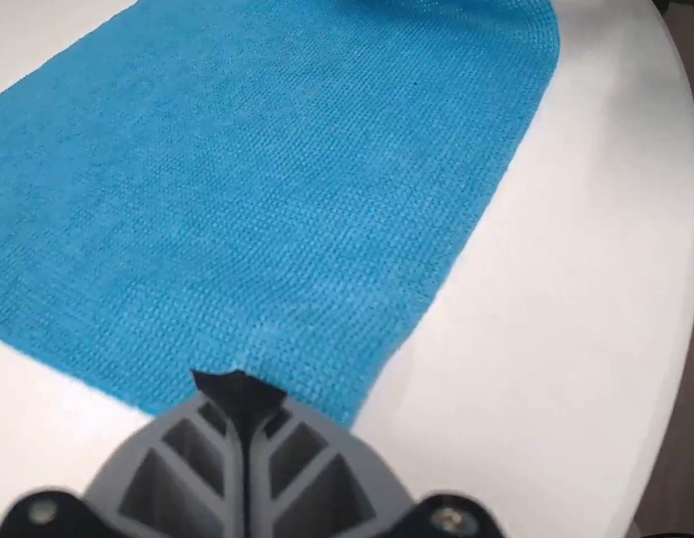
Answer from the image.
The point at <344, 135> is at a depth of 184 mm.
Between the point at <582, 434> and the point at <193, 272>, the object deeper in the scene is the point at <193, 272>.
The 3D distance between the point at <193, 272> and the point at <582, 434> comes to 98 mm.
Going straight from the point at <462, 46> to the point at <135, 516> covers 193 mm.
